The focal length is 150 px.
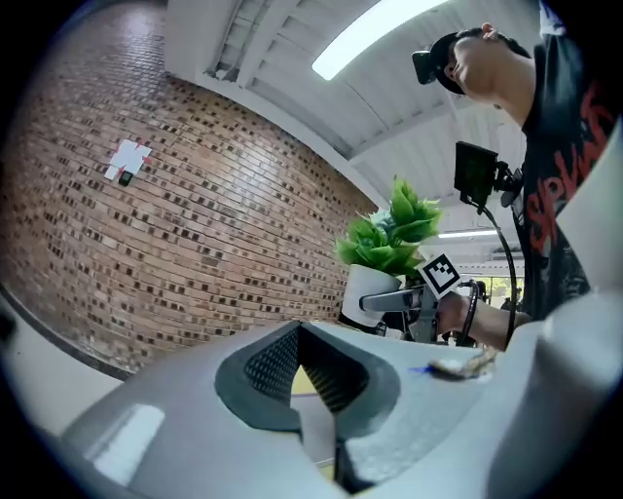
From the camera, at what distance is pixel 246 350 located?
0.060 meters

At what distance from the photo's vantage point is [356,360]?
5.7 cm

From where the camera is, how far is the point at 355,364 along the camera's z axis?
0.056 metres

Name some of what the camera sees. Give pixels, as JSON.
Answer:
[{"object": "long white strip light", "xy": [375, 34]}]
